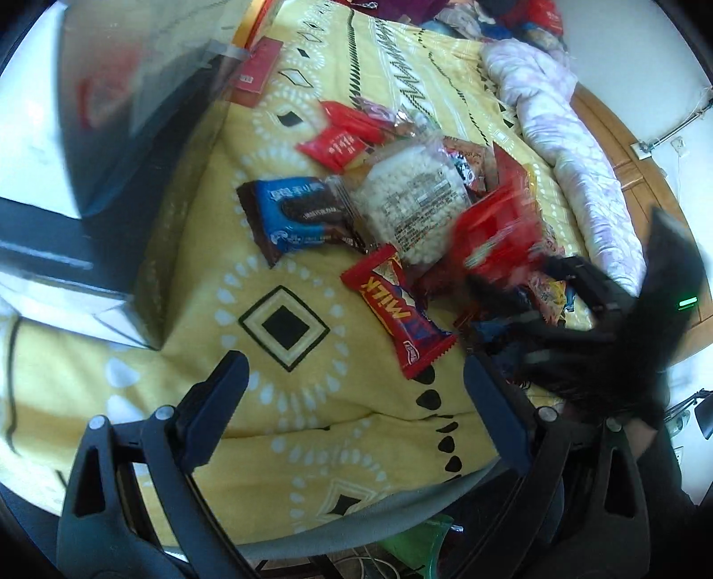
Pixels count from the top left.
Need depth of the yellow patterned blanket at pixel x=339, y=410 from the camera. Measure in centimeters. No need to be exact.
Around 14 cm

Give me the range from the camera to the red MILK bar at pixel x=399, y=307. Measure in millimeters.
Around 167 mm

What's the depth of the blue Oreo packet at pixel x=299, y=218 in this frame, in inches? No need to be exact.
Around 6 in

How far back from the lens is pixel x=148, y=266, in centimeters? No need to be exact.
Around 7 cm

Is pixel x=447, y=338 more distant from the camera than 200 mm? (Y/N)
N

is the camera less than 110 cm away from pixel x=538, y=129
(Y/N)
Y

